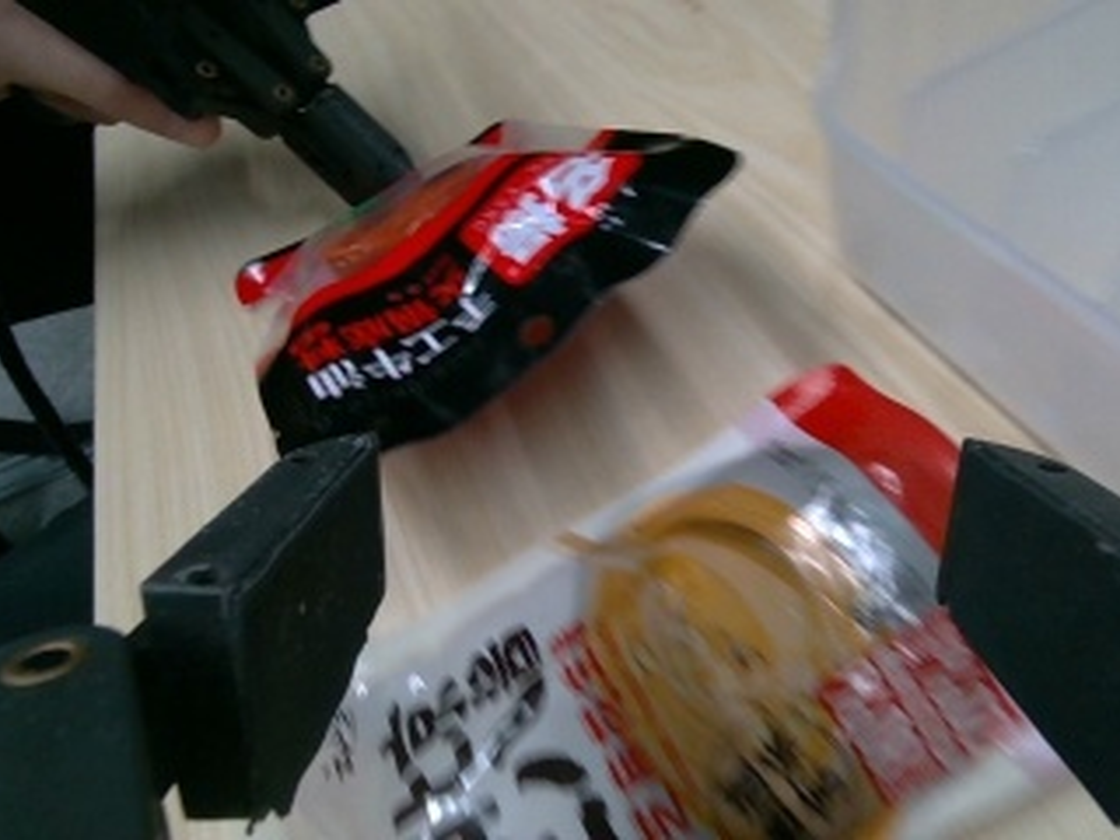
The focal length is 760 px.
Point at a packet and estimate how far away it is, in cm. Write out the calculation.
Location: (421, 302)
Endpoints: (259, 395), (708, 144)
Size in pixels = √((708 − 259)² + (395 − 144)²) = 514 px
True size ≈ 12.1 cm
Depth = focal length × true size / size in pixels = 760 × 12.1 / 514 = 17.9 cm
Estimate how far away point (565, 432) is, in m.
0.200
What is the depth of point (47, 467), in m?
1.145
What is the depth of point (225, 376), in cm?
24.4
